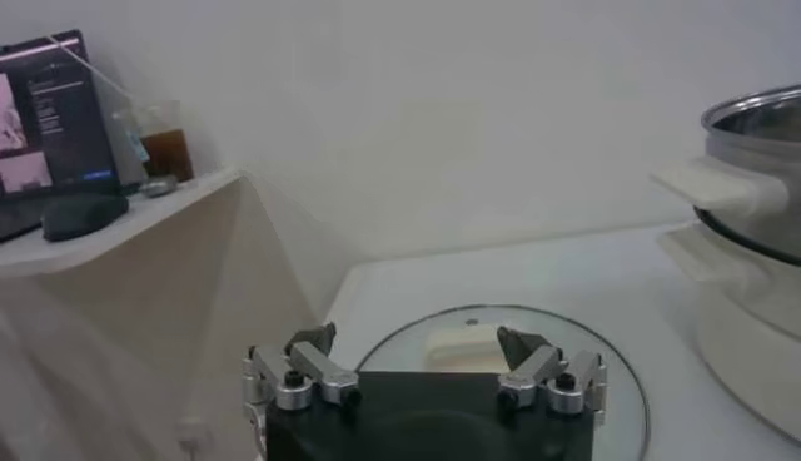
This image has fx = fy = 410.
How long is the white side handle near (716, 268) please, in millimeters? Leave out the unit.
83
Which is at a greater distance from the camera, the laptop near (56, 157) or the white side handle near (716, 268)?
laptop
